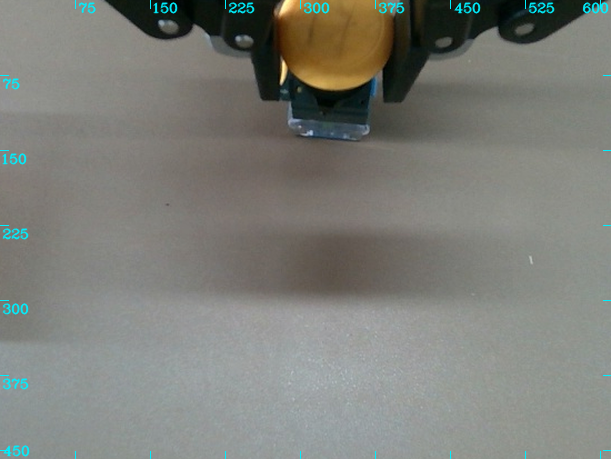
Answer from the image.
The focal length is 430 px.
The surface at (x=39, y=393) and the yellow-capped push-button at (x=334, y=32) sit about 19 cm from each other.
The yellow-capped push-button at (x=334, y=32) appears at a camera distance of 14 cm.
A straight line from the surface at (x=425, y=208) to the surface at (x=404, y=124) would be 4 cm long.
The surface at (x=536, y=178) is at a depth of 20 cm.
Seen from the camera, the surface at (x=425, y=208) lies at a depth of 20 cm.
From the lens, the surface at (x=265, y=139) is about 21 cm away.
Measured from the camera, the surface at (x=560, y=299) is 19 cm away.
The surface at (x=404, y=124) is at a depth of 21 cm.
